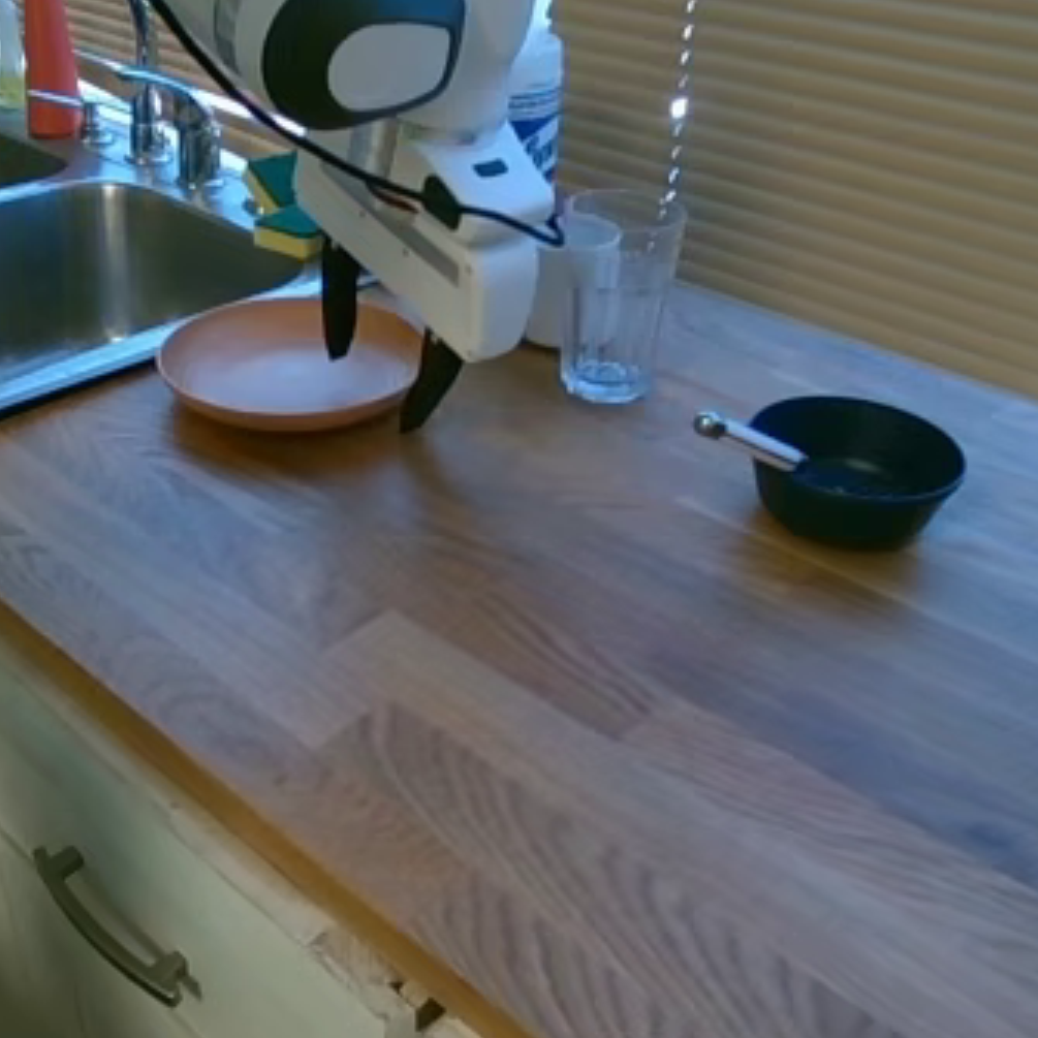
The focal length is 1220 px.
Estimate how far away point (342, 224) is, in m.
0.769
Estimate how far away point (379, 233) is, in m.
0.741
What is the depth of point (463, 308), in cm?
69.8
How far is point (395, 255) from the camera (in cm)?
73.5
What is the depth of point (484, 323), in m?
0.685
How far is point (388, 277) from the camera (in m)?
0.747
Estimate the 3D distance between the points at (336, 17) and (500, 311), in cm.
19.5
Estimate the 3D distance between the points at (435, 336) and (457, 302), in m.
0.043
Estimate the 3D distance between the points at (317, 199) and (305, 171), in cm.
2.0
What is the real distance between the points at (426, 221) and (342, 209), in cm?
9.9
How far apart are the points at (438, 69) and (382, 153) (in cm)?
8.0
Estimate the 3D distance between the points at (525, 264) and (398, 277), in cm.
9.1
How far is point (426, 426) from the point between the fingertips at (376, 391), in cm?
4.9
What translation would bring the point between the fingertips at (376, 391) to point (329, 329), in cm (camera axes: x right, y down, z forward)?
-3.2, -4.2, 0.2
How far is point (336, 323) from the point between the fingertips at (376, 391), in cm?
5.3
